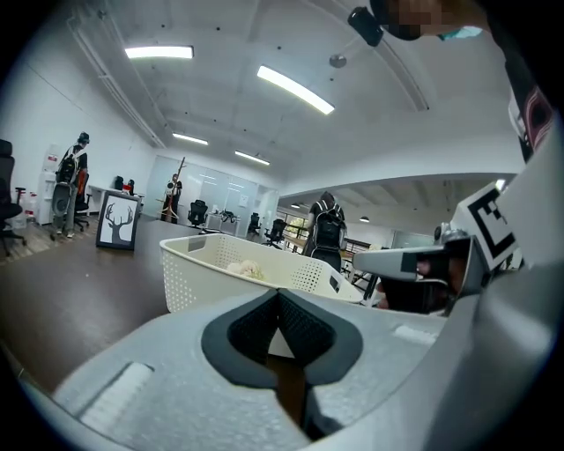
Question: Which is nearer in depth, point (196, 289) or point (325, 105)?
Answer: point (196, 289)

Question: How much extra depth does point (344, 110) have over point (325, 227)?
Answer: 2.9 feet

Question: How far off is point (344, 166) from whoever took this picture?
Answer: 9.5 feet

